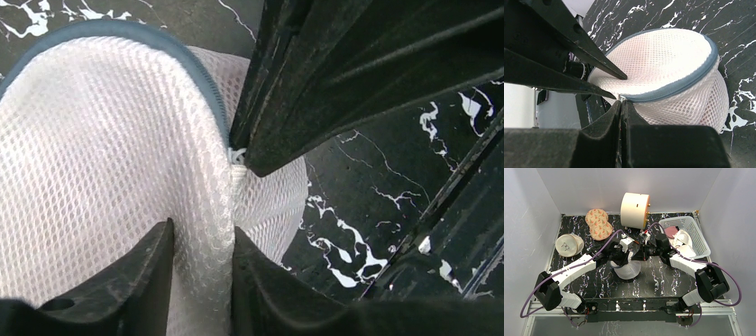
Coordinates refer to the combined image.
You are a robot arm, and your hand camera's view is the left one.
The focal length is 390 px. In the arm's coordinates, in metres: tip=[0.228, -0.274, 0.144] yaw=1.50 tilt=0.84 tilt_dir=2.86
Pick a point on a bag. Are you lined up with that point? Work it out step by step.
Bag: pixel (90, 160)
Spot straight below the gripper: (198, 232)
Gap right in the image ≈ -0.041 m
Gap up in the image ≈ 0.026 m
Image right, in the arm's axes = (cos(yaw), sin(yaw)) = (cos(1.50), sin(1.50)) = (0.071, 0.997)
Image up, in the arm's axes = (-sin(yaw), cos(yaw)) = (-0.997, 0.071)
Move = gap right × image right + gap up × image up = -0.041 × (0.071, 0.997) + 0.026 × (-0.997, 0.071) = (-0.029, -0.039) m
Goal = tip + move = (0.228, -0.274) + (-0.029, -0.039) = (0.199, -0.313) m
Distance to move = √((-0.029)² + (-0.039)²) = 0.049 m
Lined up (within 0.02 m)? 0.049 ≥ 0.02, so no
